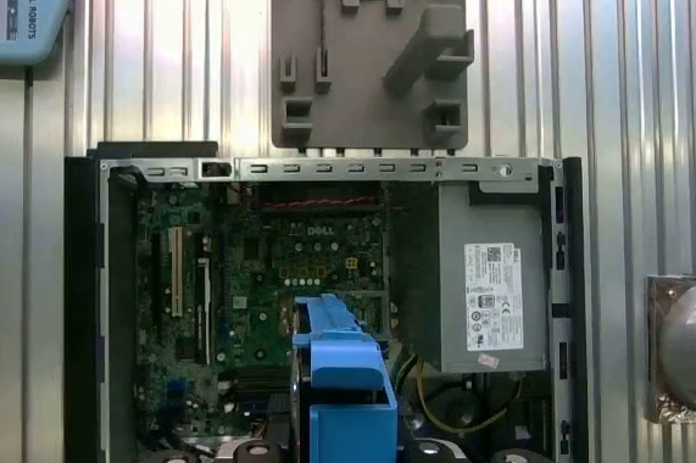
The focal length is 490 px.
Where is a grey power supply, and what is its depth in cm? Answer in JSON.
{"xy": [489, 286], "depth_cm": 35.1}
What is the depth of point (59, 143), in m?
0.488
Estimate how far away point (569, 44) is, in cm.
53.0
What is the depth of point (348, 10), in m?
0.502
